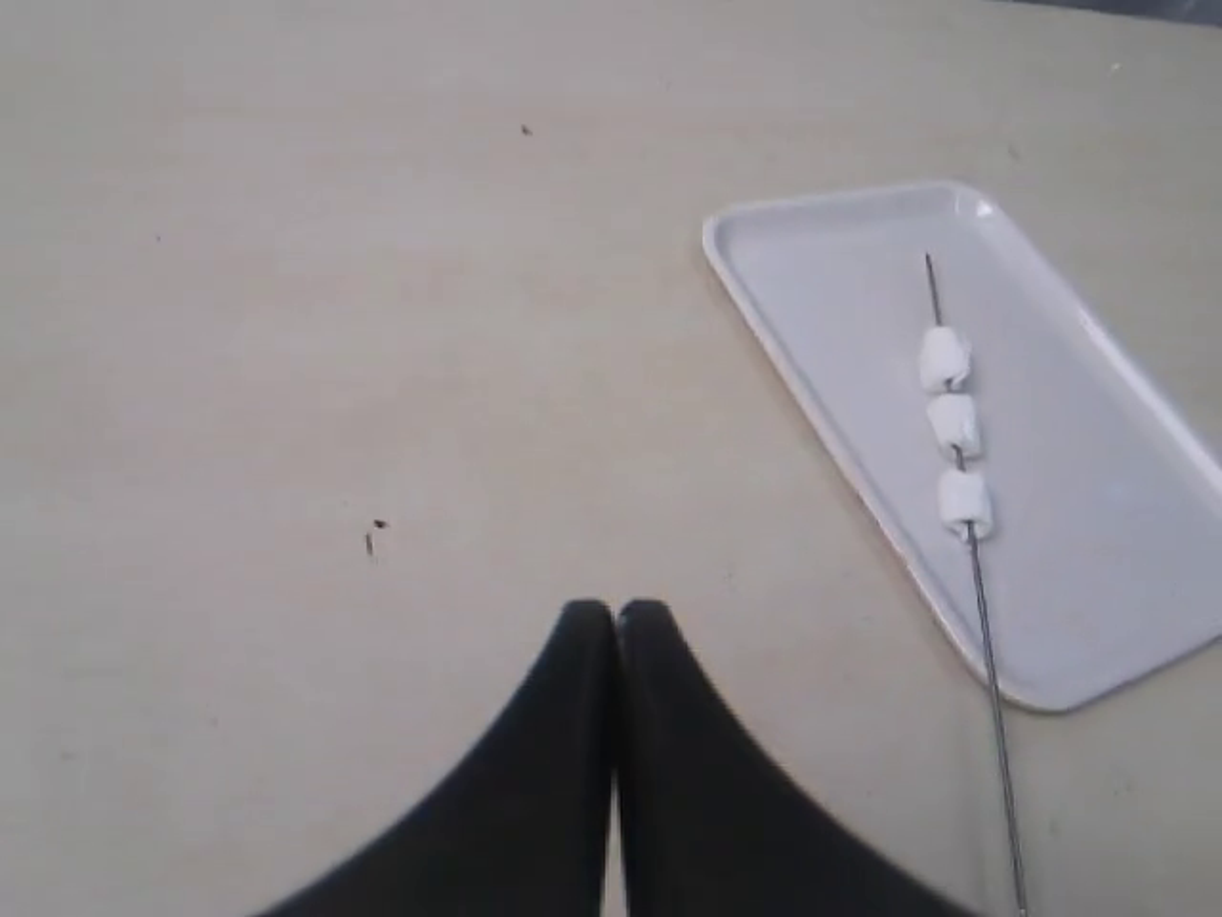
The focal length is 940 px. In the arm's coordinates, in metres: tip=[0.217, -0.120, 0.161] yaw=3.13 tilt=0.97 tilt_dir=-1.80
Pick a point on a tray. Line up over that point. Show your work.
Tray: at (1104, 545)
Going straight down, the gripper lands at: (419, 863)
Gap right in the image ≈ 0.272 m
Gap up in the image ≈ 0.133 m
Image right, in the arm's axes = (cos(yaw), sin(yaw)) = (cos(3.13), sin(3.13)) = (-1.000, 0.012)
Image up, in the arm's axes = (-sin(yaw), cos(yaw)) = (-0.012, -1.000)
Move = gap right * image right + gap up * image up = 0.272 * (-1.000, 0.012) + 0.133 * (-0.012, -1.000) = (-0.274, -0.130) m
Target = tip + move = (0.217, -0.120) + (-0.274, -0.130) = (-0.057, -0.250) m
Distance to move = sqrt((-0.274)^2 + (-0.130)^2) = 0.303 m
Lined up before the move (within 0.02 m)? 0.303 >= 0.02, so no
